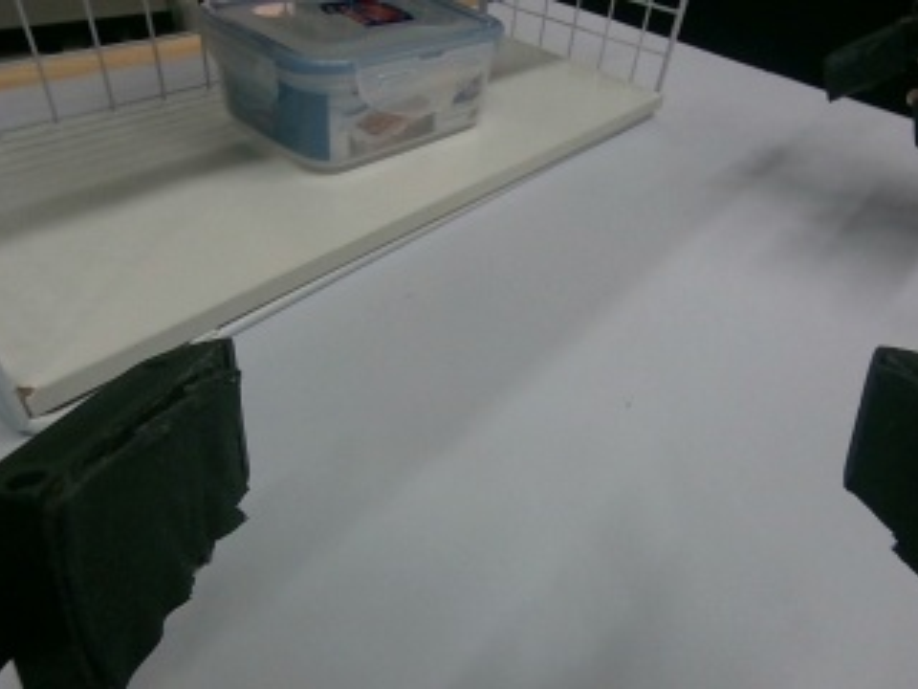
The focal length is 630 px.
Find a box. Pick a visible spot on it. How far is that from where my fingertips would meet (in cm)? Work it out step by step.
Where the fingertips would meet: at (540, 386), depth ~ 11.4 cm
Box: at (354, 76), depth ~ 25.1 cm
Forward = object depth - fingertip depth = 25.1 - 11.4 = 13.7 cm
Right of the fingertips ~ -6.4 cm
Down from the fingertips ~ -11.6 cm
Straight-line distance = sqrt(forward**2 + right**2 + down**2) = sqrt(13.7**2 + (-6.4)**2 + (-11.6)**2) = 19.1 cm
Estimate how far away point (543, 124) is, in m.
0.36
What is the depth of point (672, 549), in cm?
17.5
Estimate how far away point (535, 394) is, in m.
0.21
